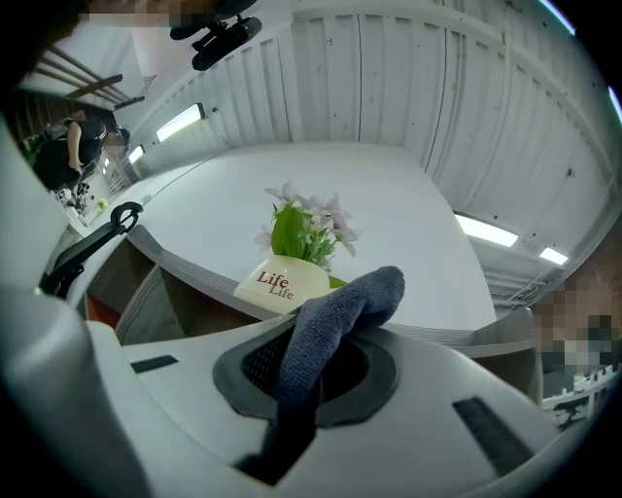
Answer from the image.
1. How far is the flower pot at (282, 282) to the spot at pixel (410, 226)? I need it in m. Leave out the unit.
0.399
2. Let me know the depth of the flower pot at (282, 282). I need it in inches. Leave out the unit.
6.3
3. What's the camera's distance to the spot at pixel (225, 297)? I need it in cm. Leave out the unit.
13.5
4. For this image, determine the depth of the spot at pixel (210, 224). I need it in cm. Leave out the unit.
46.0
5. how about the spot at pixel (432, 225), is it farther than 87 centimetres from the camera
No
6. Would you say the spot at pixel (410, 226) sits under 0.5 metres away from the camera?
Yes
